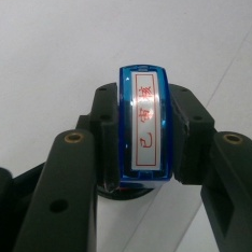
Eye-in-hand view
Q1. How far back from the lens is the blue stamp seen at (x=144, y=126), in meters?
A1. 0.099 m

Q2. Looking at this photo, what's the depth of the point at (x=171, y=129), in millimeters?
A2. 99 mm

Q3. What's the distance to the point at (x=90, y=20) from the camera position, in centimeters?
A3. 21.3 cm

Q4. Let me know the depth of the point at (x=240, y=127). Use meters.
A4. 0.183 m

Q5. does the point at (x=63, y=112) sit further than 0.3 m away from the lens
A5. No

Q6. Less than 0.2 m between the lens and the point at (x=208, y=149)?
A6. Yes

